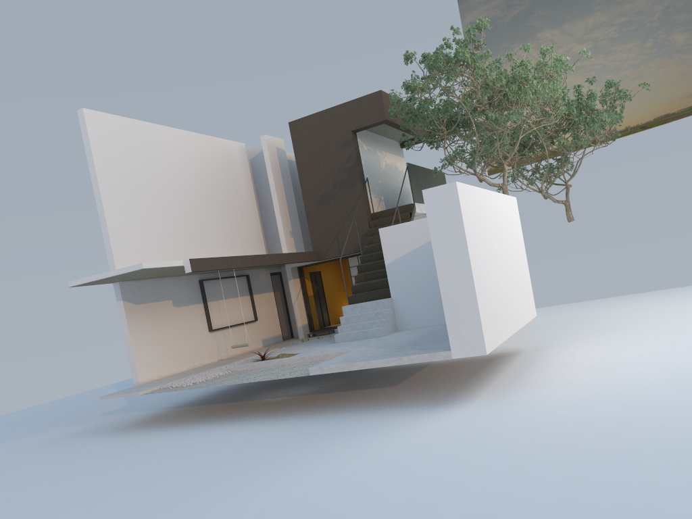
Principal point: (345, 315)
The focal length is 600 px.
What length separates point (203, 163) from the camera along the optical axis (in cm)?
1538

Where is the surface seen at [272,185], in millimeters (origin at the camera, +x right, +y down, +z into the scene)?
(-2075, -3656, 16730)

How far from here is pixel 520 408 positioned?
293 inches

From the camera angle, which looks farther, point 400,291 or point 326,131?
point 326,131

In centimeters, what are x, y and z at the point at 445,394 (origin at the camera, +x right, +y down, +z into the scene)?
(152, 120, 912)

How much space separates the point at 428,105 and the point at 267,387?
717 cm

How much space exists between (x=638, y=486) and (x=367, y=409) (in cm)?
496

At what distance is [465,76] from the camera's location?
38.5ft

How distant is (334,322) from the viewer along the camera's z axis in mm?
18589

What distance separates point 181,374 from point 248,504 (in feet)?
25.7

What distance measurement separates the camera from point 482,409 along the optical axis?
7739 mm

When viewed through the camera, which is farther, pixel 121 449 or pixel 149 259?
pixel 149 259

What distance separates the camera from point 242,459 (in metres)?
7.51

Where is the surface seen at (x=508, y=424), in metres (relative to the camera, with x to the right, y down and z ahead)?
(1.86, 1.24, 6.82)

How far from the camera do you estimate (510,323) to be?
9.59 meters

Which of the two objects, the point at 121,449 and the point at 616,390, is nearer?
the point at 616,390

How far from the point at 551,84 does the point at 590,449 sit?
29.2 ft

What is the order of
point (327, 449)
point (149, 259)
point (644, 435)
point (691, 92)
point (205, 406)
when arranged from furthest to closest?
point (691, 92)
point (149, 259)
point (205, 406)
point (327, 449)
point (644, 435)

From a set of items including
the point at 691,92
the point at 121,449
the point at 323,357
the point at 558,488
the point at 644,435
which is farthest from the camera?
the point at 691,92

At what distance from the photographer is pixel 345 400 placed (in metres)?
10.2

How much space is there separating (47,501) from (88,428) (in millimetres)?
5443

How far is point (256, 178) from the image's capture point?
17.9m

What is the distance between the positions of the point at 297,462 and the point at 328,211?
9.85 meters
